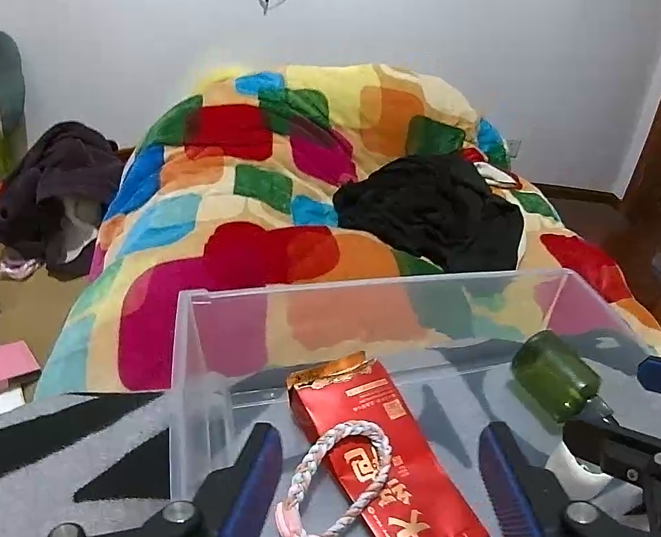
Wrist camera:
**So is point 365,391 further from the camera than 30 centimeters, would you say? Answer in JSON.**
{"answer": false}

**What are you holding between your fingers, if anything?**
I'm not holding anything between my fingers.

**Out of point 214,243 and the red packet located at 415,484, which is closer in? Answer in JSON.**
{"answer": "red packet located at 415,484"}

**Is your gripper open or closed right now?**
It's open.

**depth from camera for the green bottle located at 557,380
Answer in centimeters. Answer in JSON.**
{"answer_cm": 22.4}

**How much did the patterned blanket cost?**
I can't tell from the photo.

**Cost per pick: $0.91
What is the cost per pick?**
$0.91

